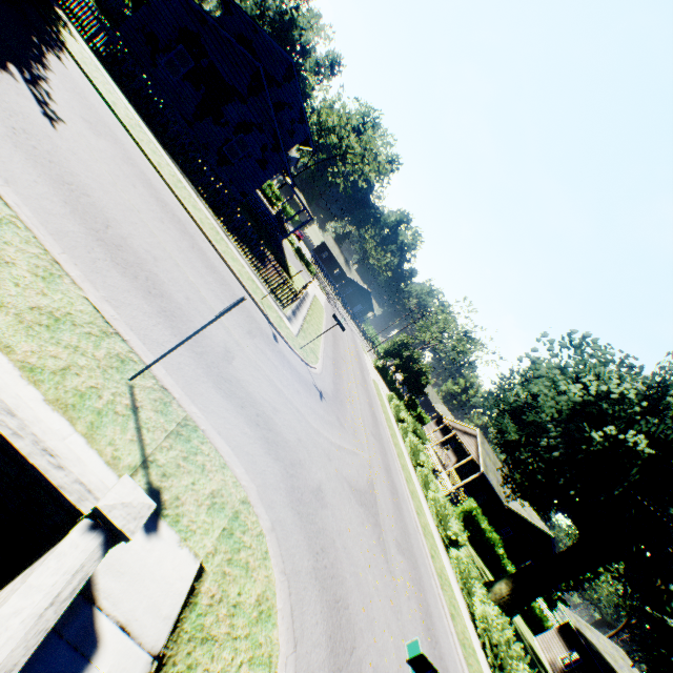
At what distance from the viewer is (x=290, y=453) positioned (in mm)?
9102

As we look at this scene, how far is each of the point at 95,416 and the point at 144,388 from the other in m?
1.13

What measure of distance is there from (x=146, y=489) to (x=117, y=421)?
1.04 meters

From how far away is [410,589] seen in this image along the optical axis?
1102cm

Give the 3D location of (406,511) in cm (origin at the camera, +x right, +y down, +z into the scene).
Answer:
(345, 863, 1658)

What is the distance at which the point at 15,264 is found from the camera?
4.78 m

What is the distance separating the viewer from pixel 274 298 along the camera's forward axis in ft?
59.7

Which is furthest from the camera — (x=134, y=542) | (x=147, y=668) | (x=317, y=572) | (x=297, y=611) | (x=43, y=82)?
(x=43, y=82)

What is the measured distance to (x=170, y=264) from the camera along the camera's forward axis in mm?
9500

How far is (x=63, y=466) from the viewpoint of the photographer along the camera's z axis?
304 centimetres

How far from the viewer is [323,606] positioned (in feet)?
21.3

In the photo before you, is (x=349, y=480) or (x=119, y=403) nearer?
(x=119, y=403)

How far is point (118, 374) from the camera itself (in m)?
5.26

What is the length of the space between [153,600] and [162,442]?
2087 mm

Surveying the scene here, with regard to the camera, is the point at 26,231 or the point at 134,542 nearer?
the point at 134,542

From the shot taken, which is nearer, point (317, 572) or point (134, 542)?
point (134, 542)

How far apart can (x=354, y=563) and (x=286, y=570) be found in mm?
3240

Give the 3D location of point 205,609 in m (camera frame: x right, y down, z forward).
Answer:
(-1.66, 3.45, 4.25)

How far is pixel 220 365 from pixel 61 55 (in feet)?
41.8

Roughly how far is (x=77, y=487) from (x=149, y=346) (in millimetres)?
3909

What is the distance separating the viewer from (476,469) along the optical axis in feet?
131

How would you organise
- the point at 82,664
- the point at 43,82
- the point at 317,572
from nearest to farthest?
1. the point at 82,664
2. the point at 317,572
3. the point at 43,82

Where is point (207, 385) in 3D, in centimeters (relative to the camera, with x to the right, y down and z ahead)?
(-289, 110, 754)
